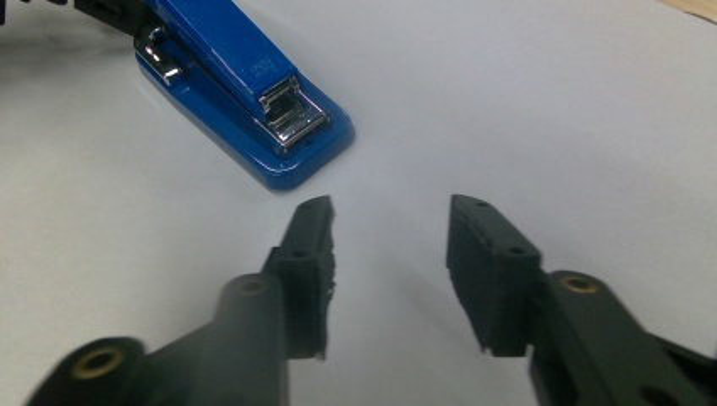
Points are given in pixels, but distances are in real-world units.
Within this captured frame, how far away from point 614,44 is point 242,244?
0.216 m

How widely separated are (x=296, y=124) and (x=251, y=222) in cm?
4.6

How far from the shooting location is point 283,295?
68 millimetres

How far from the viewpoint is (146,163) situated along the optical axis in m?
0.172

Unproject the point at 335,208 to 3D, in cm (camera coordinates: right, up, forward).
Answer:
(-0.9, -0.3, 15.5)

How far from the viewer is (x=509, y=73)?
7.43 inches

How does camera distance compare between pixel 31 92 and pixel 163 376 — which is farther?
pixel 31 92

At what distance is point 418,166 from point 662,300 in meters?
0.101

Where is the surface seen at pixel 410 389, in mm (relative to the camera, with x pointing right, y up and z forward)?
(17, -61, 120)

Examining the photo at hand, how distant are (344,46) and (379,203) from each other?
0.104 meters

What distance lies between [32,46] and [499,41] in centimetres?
27.6

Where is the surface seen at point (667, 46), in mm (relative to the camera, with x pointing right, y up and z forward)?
(163, 82, 193)

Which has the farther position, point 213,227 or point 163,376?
point 213,227

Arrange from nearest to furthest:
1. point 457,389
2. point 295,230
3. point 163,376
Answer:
point 163,376 < point 295,230 < point 457,389

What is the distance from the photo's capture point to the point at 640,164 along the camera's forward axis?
0.516 feet

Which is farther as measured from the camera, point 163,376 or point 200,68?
point 200,68

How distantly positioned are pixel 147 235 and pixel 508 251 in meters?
0.142

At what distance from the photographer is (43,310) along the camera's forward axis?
13.9 centimetres

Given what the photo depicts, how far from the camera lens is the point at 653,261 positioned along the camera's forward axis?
0.447 feet

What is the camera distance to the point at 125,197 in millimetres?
163

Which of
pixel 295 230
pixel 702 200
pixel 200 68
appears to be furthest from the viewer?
pixel 200 68

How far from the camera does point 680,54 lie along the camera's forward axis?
0.189 meters

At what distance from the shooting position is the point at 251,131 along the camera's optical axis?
0.163 meters
